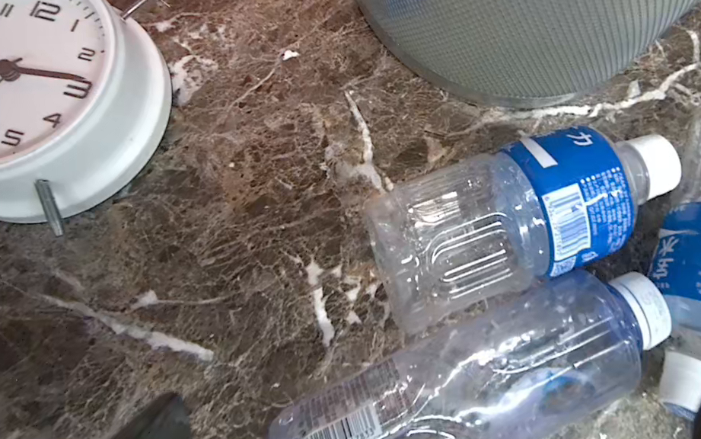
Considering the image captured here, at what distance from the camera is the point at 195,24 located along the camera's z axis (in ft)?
1.029

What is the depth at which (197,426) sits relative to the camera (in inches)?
10.56

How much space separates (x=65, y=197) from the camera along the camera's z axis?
27.3 centimetres

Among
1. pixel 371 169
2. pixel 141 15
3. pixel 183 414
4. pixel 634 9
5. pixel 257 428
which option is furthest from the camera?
pixel 141 15

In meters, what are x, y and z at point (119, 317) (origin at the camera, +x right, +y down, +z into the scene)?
(-0.106, 0.040, 0.280)

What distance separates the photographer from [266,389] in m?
0.270

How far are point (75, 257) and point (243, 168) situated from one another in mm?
86

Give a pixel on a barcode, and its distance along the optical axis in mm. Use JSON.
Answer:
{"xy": [341, 436], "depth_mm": 212}

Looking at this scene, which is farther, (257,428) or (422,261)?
(257,428)

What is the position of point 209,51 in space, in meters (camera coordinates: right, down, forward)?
(-0.081, -0.094, 0.309)

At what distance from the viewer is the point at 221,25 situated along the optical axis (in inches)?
12.32

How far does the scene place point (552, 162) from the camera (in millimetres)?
225

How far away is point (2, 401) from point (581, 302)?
0.260 metres

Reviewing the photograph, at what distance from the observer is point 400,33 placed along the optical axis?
27.7 cm

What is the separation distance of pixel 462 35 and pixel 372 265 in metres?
0.121

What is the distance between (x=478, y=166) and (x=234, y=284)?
0.441ft

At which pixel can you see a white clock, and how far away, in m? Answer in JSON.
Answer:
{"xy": [11, 89], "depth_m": 0.259}

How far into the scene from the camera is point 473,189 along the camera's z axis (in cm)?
22.9

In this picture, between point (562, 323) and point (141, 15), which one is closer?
point (562, 323)
